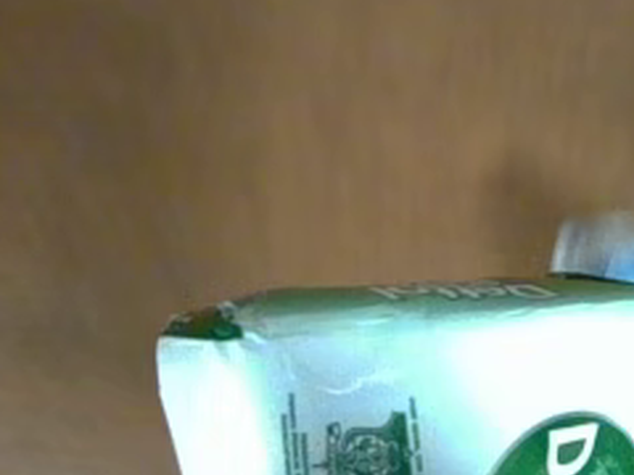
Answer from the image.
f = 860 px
**How far into the scene is the point at (x=495, y=471), counting from the camera?
a: 1.5 centimeters
b: 7.3 centimeters
c: 3.3 centimeters
d: 15.8 centimeters**
b: 7.3 centimeters

**For this image, determine the depth of the point at (x=175, y=196).
a: 18.8 centimeters
b: 13.0 centimeters
c: 27.3 centimeters
d: 9.0 centimeters**
a: 18.8 centimeters

**Tell me the distance from the viewpoint to the point at (x=431, y=391).
a: 2.4 centimeters
b: 4.1 centimeters
c: 6.9 centimeters
d: 1.4 centimeters**
c: 6.9 centimeters

